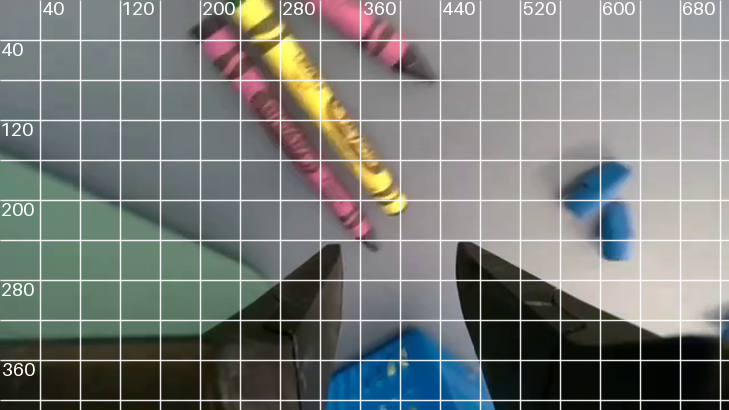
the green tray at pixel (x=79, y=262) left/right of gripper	Left
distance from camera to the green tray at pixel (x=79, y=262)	13 cm
